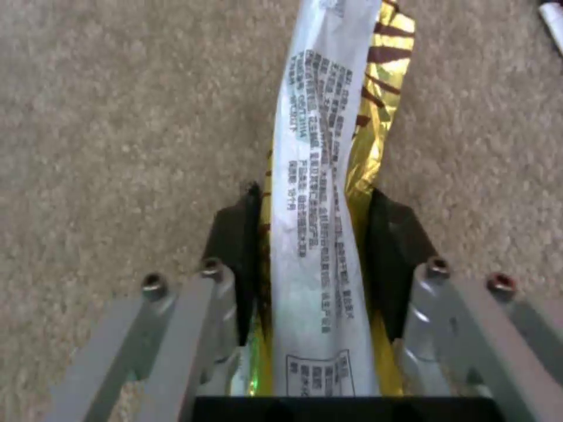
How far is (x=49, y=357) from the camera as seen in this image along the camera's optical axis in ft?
0.382

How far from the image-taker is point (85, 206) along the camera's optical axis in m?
0.124

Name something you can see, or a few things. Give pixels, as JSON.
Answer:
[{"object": "yellow wrapper", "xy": [328, 176]}]

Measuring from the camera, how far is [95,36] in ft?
0.438

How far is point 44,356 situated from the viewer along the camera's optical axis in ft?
0.383

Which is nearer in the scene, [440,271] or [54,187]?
[440,271]

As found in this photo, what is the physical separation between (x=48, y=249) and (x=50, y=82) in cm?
5.8

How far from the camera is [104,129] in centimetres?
12.8

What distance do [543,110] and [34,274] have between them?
22.7 cm

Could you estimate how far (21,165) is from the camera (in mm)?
127

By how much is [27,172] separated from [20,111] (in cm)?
2.2

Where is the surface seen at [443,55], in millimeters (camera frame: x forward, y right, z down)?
(130, 75, -54)

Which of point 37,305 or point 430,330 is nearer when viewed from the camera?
point 430,330

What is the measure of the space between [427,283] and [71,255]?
0.139m

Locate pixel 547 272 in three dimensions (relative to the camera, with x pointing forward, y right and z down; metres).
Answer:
(0.115, 0.108, 0.018)

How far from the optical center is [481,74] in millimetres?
128

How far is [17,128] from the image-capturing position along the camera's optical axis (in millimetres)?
128
